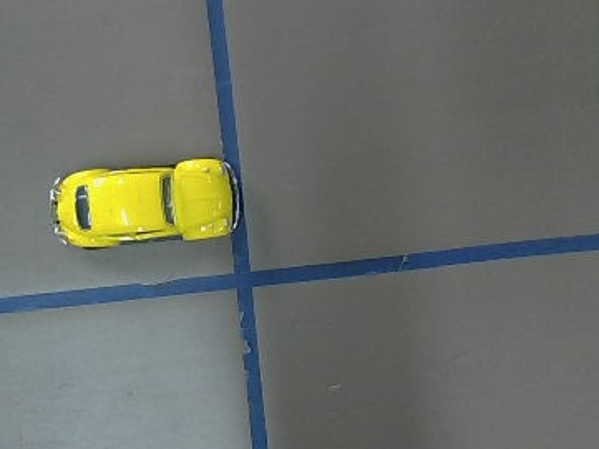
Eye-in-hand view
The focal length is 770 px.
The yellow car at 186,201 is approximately 0.04 m in width.
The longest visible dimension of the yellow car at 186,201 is 0.11 m.
